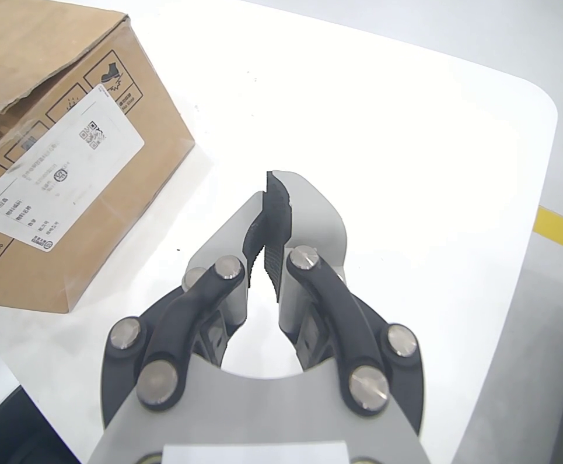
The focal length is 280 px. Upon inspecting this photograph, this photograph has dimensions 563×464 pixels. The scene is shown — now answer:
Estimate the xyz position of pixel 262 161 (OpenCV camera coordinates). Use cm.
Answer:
(-2.6, -8.3, 32.8)

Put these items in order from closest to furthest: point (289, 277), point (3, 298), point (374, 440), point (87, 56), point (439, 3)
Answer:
1. point (374, 440)
2. point (289, 277)
3. point (87, 56)
4. point (3, 298)
5. point (439, 3)

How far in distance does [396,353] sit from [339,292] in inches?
0.79

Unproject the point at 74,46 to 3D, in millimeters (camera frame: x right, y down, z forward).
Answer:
(-156, -138, 182)

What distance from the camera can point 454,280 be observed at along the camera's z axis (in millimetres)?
269

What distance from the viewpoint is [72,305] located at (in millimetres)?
284

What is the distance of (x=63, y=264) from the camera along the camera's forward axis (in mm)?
251

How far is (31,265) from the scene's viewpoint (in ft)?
0.731

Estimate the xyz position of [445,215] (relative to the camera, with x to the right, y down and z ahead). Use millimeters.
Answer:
(166, -15, 289)

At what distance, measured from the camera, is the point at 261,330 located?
0.269 m

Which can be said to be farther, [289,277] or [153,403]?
[289,277]

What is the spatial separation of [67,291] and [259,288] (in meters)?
0.188

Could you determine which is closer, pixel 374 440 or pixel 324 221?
pixel 374 440

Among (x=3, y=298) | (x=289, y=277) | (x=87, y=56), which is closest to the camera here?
(x=289, y=277)

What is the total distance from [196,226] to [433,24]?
62.60 inches

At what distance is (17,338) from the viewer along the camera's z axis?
280mm

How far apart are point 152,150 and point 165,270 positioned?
0.415 feet

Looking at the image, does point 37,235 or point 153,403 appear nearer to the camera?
point 153,403

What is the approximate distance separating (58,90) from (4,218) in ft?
0.328

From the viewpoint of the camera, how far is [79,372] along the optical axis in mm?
267

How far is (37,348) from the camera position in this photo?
27.7 centimetres

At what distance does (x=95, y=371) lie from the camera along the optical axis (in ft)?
0.876

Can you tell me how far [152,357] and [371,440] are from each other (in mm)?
48
